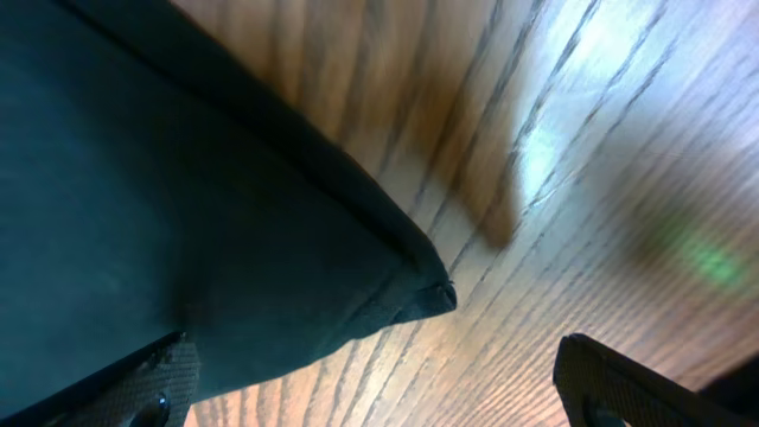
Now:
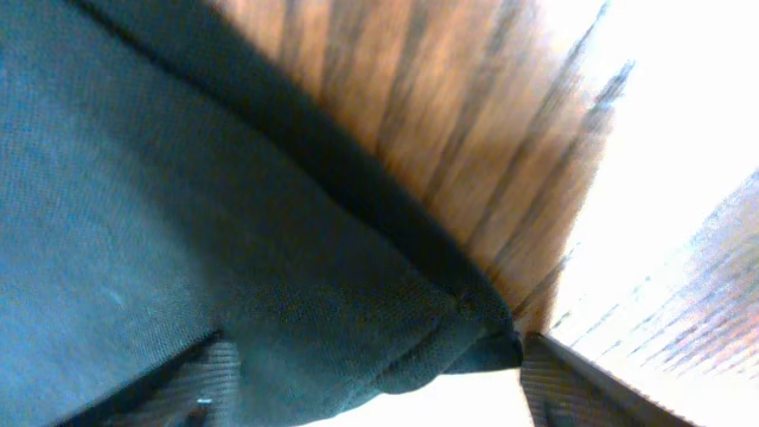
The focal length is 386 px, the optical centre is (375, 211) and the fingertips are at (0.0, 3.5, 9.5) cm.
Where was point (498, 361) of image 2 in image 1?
[436, 308]
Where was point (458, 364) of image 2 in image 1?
[403, 313]
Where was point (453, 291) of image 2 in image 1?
[400, 247]
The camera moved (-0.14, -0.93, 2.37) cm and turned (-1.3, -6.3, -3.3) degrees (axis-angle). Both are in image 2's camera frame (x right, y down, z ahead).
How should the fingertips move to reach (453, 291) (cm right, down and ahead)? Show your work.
Match in image 1: (400, 247)
Lens distortion: small
Without the rotation = (400, 247) rotated by (1.3, 6.3, 3.3) degrees = (441, 241)
Shift in y = 241 − 291 = -50 px
Pixels from centre = 241 − 211 = 30 px
Depth = (focal length × move down − pixels from centre × move ahead) ÷ shift = (386 × (-0.93) − 30 × 2.37) ÷ (-50) = (-358.98 − 71.1) ÷ (-50) = -430.08 ÷ (-50) = 8.6 cm
Right of the camera = (x − centre x) × depth ÷ focal length = (453 − 375) × 8.6 ÷ 386 = 1.7 cm
Down from the camera = (y − centre y) × depth ÷ focal length = (291 − 211) × 8.6 ÷ 386 = 1.8 cm
Offset = (right, down, depth) − fingertips = (1.7, 1.8, 8.6) − (0.0, 3.5, 9.5) = (1.7, -1.7, -0.9) cm
Would closing now pinch that exact spot? no
